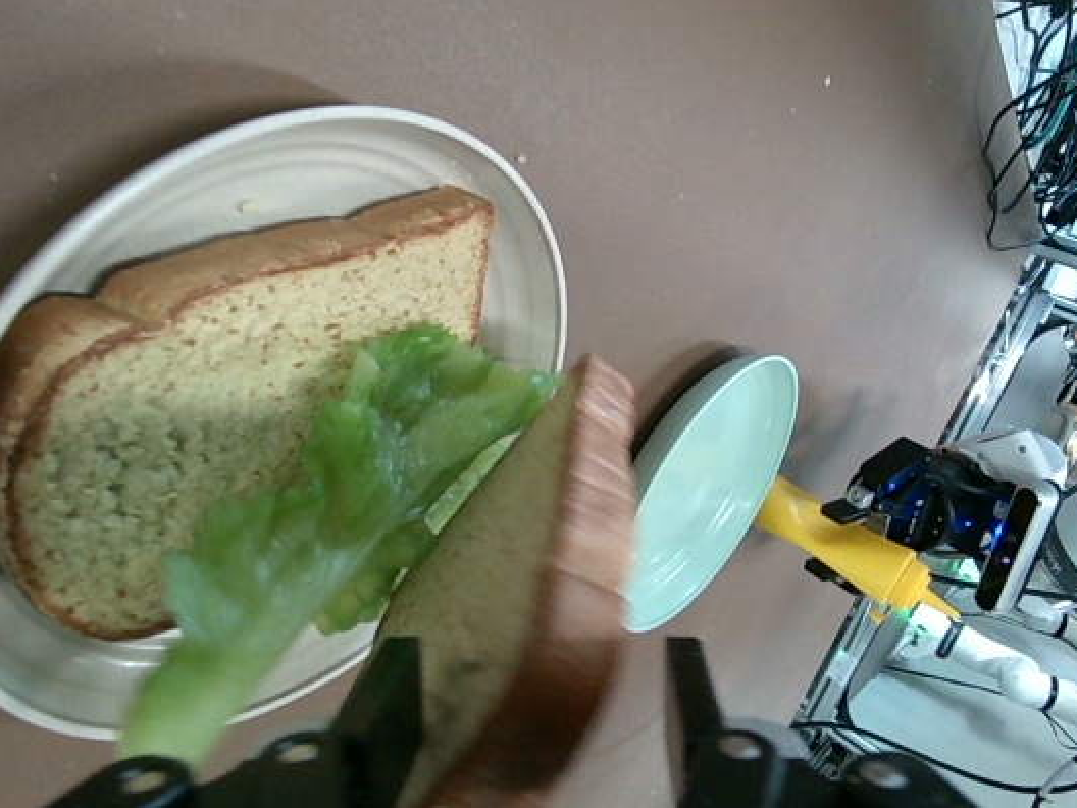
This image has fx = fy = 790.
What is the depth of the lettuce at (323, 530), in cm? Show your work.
Actual size ≈ 14.4 cm
Edges: (120, 745), (488, 357)
Size in the image = √((488 - 120)² + (745 - 357)²) = 535 px
Depth = focal length · actual size / size in the image = 790 · 14.4 / 535 = 21.3 cm
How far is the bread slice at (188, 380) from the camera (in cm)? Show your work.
Actual size ≈ 12.4 cm
Edges: (1, 558), (373, 206)
Size in the image = √((373 - 1)² + (558 - 206)²) = 512 px
Depth = focal length · actual size / size in the image = 790 · 12.4 / 512 = 19.1 cm
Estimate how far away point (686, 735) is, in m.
0.122
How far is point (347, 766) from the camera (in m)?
0.114
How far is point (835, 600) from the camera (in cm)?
125.0
